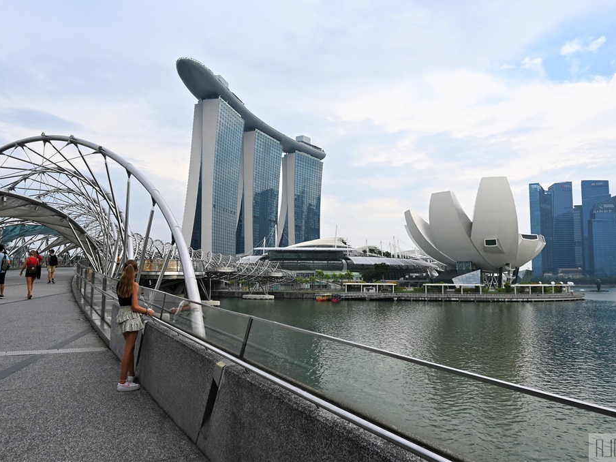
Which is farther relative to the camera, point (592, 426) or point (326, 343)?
point (326, 343)

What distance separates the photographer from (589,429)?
71.0 inches

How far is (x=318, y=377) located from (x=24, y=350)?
6131 mm

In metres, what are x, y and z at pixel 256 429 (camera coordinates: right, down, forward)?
(-0.34, 1.30, 2.89)

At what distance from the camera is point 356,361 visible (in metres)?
2.74

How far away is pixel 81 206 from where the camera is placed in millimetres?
34146

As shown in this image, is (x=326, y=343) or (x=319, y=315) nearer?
(x=326, y=343)

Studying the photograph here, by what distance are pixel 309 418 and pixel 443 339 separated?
78.4ft

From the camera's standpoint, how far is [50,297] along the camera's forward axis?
50.5 ft

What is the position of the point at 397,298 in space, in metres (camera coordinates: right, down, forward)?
(12.13, 9.21, 59.40)

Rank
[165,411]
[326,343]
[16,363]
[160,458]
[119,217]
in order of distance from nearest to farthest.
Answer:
1. [326,343]
2. [160,458]
3. [165,411]
4. [16,363]
5. [119,217]

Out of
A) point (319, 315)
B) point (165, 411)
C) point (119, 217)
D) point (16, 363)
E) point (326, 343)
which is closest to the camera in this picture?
point (326, 343)

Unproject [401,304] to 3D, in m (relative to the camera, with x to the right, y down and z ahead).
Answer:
(11.08, 8.83, 52.23)

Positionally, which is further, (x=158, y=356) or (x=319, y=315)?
(x=319, y=315)

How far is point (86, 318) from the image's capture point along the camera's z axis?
34.7 ft

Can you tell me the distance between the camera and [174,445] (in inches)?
141

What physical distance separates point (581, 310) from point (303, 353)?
172 feet

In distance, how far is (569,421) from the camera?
1.83m

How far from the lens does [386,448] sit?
6.65 feet

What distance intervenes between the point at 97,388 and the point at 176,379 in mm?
1471

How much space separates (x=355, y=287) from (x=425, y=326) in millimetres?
40357

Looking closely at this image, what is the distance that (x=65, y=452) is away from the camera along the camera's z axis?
3429 millimetres

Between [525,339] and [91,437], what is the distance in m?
26.4
